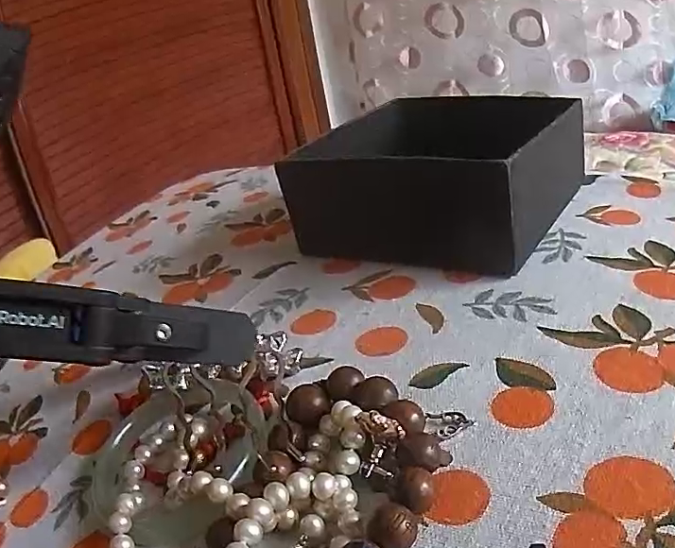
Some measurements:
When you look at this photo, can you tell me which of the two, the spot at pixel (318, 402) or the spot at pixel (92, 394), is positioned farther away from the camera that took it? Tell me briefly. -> The spot at pixel (92, 394) is further.
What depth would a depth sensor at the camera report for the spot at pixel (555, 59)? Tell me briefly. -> It's 192.7 cm away.
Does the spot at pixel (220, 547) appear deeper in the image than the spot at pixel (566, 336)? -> No.
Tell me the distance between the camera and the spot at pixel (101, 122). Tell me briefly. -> I'd estimate 102.7 cm.
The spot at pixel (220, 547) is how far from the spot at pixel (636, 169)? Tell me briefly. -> The distance is about 122.4 cm.
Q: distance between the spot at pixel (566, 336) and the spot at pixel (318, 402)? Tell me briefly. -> Around 9.8 cm, point to point.
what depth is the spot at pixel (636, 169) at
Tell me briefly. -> Its depth is about 112.8 cm.
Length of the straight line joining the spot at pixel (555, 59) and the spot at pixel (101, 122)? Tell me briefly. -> Approximately 157.5 cm.
